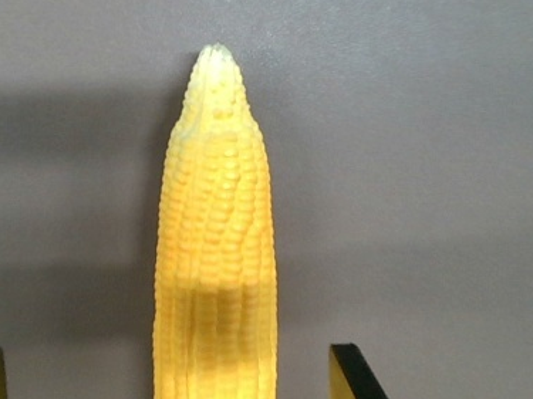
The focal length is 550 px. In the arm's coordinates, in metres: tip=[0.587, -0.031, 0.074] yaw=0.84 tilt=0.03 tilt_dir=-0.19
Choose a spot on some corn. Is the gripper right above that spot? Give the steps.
Corn: at (216, 264)
Spot straight below the gripper: (172, 316)
Offset right in the image ≈ 0.015 m
Offset up in the image ≈ 0.019 m
Image right, in the arm's axes = (cos(yaw), sin(yaw)) = (cos(0.84), sin(0.84)) = (0.667, 0.745)
Image up, in the arm's axes = (-sin(yaw), cos(yaw)) = (-0.745, 0.667)
Move = offset right · image right + offset up · image up = 0.015 · (0.667, 0.745) + 0.019 · (-0.745, 0.667) = (-0.004, 0.024) m
Target = tip + move = (0.587, -0.031) + (-0.004, 0.024) = (0.583, -0.007) m
Distance to move = √((-0.004)² + 0.024²) = 0.024 m
Lined up (within 0.02 m)? 0.024 ≥ 0.02, so no
